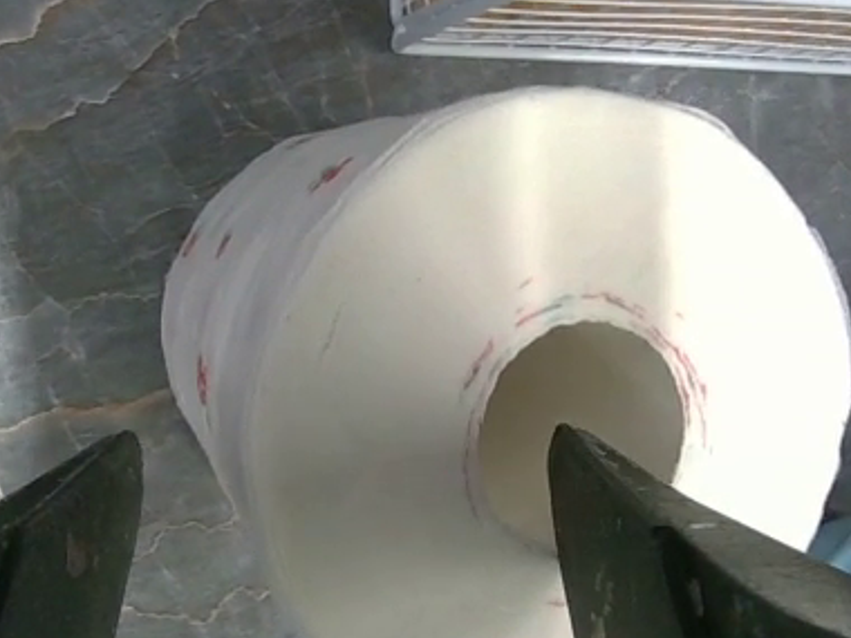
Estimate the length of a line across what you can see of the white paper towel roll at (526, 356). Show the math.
Actual size ≈ 9.8 cm
Edge pixels: (275, 584), (749, 154)
Size in the image = √((749 - 275)² + (584 - 154)²) = 640 px
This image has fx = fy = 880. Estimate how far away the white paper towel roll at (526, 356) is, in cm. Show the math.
Distance = focal length × actual size / size in the image = 880 × 9.8 / 640 = 13.5 cm
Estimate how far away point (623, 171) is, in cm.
13.1
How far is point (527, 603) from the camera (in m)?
0.141
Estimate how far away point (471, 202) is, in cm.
12.5
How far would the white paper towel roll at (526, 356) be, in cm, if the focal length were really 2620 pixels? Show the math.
Distance = focal length × actual size / size in the image = 2620 × 9.8 / 640 = 40.1 cm
